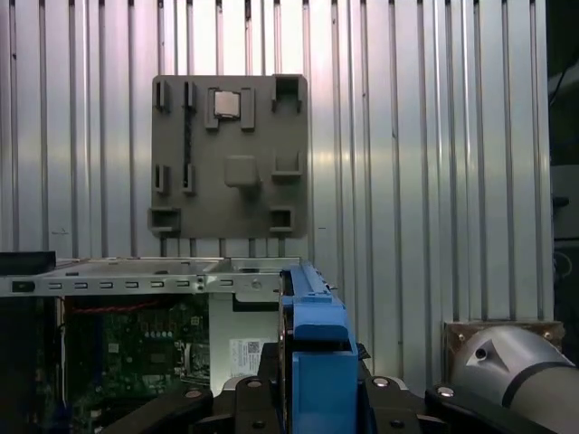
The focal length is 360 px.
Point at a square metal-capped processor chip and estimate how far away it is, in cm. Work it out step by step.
Location: (228, 108)
Endpoints: (227, 91), (227, 117)
Apparent size = 117 − 91 = 26 px
Physical size ≈ 3.5 cm
Distance from the camera = focal length × physical size ÷ apparent size = 360 × 3.5 ÷ 26 = 48.5 cm
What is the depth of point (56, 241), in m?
0.481
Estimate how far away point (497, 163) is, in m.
0.497
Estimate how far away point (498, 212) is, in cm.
49.5
